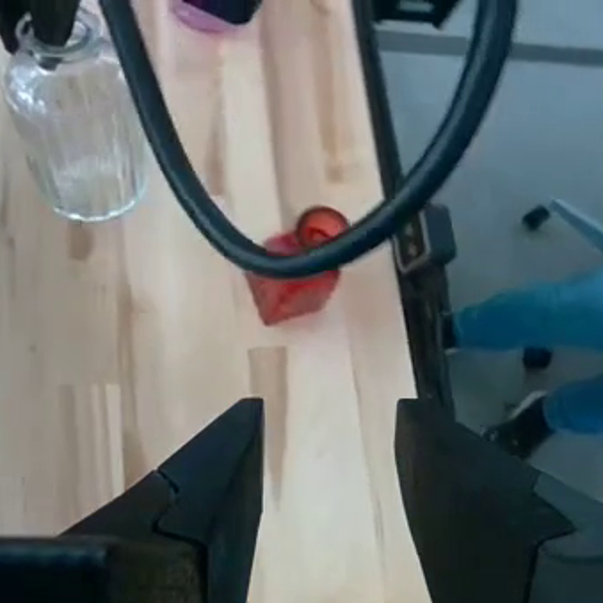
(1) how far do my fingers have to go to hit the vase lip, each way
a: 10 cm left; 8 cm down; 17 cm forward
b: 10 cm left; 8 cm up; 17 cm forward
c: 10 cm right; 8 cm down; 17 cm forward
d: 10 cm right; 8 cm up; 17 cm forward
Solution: b
